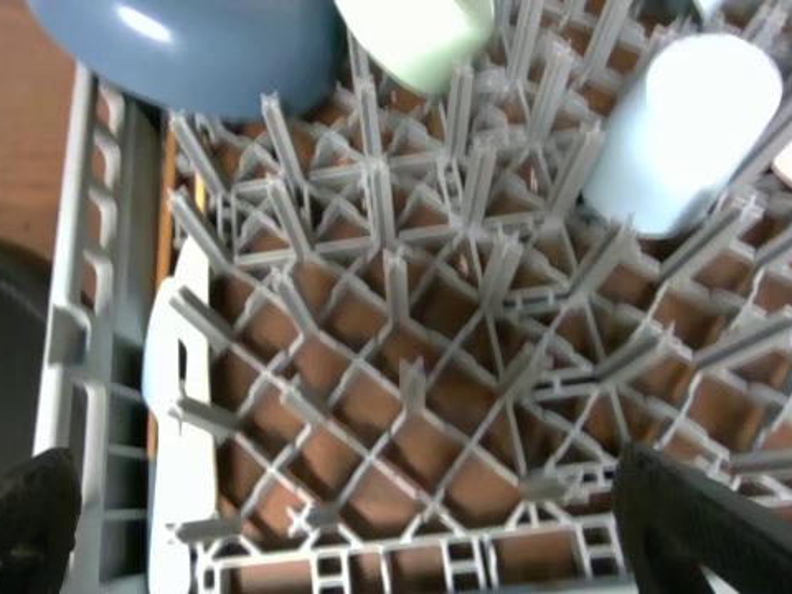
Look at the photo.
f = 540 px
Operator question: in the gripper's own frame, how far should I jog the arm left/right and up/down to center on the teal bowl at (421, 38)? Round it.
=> 4cm right / 8cm up
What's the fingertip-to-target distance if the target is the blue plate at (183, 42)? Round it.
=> about 25cm
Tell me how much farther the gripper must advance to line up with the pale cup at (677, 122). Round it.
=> about 18cm
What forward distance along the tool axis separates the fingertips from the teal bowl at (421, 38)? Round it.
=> about 25cm
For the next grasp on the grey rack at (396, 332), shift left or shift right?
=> right
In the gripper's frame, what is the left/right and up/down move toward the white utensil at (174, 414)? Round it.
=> 8cm left / 8cm down
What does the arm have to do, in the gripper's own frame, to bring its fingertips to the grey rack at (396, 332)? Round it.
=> 3cm right / 8cm down / 21cm forward
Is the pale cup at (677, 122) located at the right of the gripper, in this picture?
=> yes
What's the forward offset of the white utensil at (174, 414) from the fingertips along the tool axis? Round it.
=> about 13cm
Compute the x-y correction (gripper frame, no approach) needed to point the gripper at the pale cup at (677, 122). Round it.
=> 15cm right / 4cm up
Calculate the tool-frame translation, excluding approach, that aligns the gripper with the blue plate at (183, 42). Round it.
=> 8cm left / 8cm up
